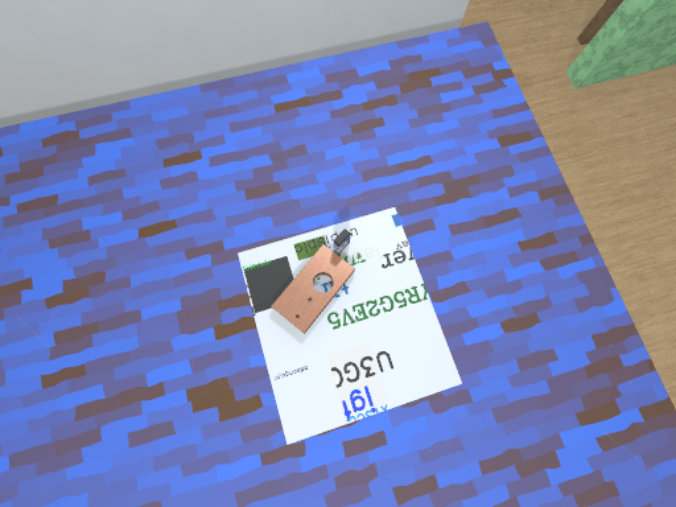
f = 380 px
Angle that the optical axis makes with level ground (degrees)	74 degrees
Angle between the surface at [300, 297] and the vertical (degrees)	89 degrees
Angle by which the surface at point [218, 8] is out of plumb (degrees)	0 degrees
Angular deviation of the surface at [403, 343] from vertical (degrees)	90 degrees
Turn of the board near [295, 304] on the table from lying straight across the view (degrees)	52 degrees
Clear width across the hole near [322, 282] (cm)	3.1cm
